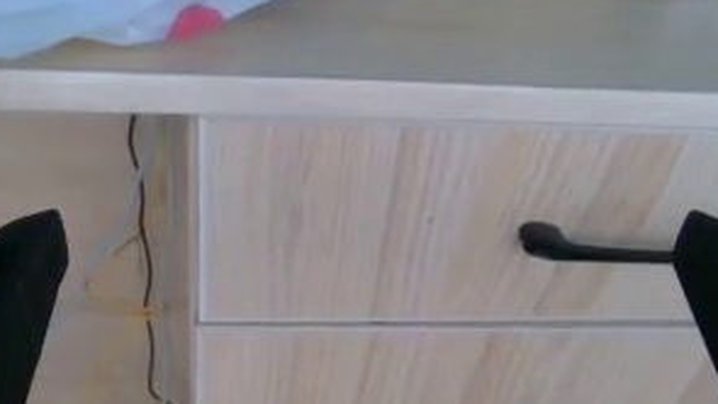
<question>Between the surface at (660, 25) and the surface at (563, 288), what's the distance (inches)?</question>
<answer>Just about 6 inches.</answer>
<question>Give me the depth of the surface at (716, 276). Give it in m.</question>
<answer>I'd say 0.12 meters.</answer>
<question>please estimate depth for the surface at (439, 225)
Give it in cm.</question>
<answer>About 39 centimeters from the camera.</answer>
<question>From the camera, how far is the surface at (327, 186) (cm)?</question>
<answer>Somewhere near 36 centimeters.</answer>
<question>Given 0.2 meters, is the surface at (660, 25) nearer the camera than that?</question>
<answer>No.</answer>
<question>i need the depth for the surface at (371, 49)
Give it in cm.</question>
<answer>That's 35 centimeters.</answer>
